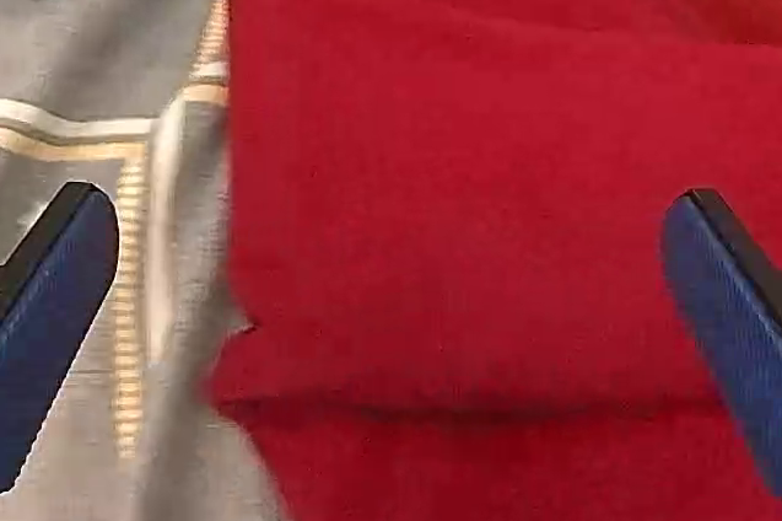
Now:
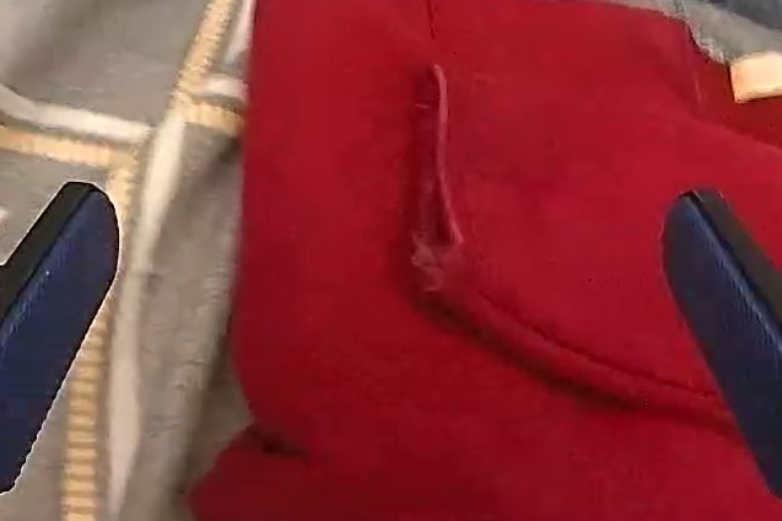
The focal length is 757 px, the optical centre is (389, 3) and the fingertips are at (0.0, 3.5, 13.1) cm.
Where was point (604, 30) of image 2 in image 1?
out of view
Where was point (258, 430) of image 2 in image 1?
[256, 333]
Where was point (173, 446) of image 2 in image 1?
[191, 353]
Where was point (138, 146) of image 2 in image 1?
[148, 135]
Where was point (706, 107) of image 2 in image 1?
out of view
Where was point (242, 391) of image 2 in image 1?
[240, 306]
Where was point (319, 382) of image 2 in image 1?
[308, 289]
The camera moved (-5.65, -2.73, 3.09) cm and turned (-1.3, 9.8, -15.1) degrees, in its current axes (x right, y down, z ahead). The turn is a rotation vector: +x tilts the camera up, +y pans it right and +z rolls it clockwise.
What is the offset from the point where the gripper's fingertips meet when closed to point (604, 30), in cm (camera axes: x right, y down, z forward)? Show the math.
Match in image 1: out of view, so can't triangulate
Depth: about 26.8 cm
Right of the camera: about 7.8 cm
Down from the camera: about 1.0 cm
From the fingertips = (right, down, depth) - fingertips = (7.8, 1.0, 26.8) - (0.0, 3.5, 13.1) = (7.8, -2.5, 13.7) cm
Between the fingers? no
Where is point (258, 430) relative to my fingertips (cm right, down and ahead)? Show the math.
Match in image 1: (256, 333)
Lens distortion: large, but it mostly cancels out here
With the camera's turn undone = (256, 333) rotated by (1.3, -9.8, 15.1) degrees = (35, 265)
Shift in x = 35 - 258 = -223 px
Pixels from centre = 35 - 389 = -354 px
Depth = (focal length * move right - pixels from centre * move ahead) / shift = (757 * (-5.65) - (-354) * 3.09) / (-223) = (-4277.05 - (-1093.86)) / (-223) = -3183.19 / (-223) = 14.3 cm
Right of the camera: about -2.8 cm
Down from the camera: about 9.2 cm
From the fingertips = (right, down, depth) - fingertips = (-2.8, 9.2, 14.3) - (0.0, 3.5, 13.1) = (-2.8, 5.7, 1.2) cm
Between the fingers? no
